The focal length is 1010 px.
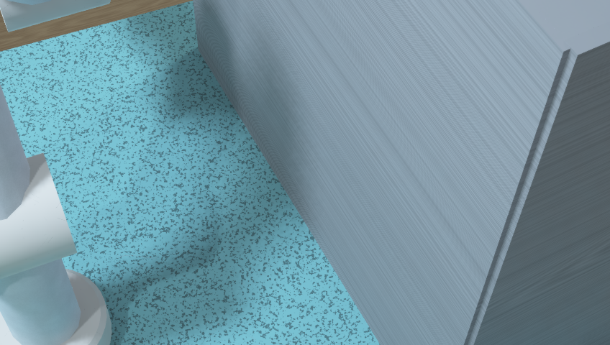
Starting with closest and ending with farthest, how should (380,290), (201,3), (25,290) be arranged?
(25,290), (380,290), (201,3)

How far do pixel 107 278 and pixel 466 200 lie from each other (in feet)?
1.245

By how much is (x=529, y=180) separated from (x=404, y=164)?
5.24 inches

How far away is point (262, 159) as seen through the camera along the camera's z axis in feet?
2.924

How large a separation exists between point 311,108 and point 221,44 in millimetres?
184

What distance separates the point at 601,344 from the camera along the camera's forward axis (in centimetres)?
77.8

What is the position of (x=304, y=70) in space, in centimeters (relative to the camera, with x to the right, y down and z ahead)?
(0.0, -7.1, 70.1)

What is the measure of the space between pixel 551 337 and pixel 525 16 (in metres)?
0.338

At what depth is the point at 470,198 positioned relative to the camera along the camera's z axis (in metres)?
0.535

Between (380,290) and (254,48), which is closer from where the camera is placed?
(380,290)

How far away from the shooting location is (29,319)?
706mm

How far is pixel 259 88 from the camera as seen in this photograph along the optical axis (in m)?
0.823

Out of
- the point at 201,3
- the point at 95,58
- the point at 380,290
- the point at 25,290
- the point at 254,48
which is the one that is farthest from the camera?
the point at 95,58

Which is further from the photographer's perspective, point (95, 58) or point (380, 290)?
point (95, 58)

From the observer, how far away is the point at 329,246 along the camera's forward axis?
814 mm

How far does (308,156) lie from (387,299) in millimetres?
125

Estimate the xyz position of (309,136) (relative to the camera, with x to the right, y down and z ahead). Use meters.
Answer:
(0.003, -0.027, 0.749)

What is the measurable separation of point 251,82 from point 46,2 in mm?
197

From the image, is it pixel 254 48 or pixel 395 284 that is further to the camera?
pixel 254 48

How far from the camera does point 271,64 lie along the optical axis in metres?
0.766

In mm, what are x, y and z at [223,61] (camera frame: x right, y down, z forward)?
(-72, -98, 893)

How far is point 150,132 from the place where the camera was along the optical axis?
906 mm

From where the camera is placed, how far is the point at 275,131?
0.829 metres
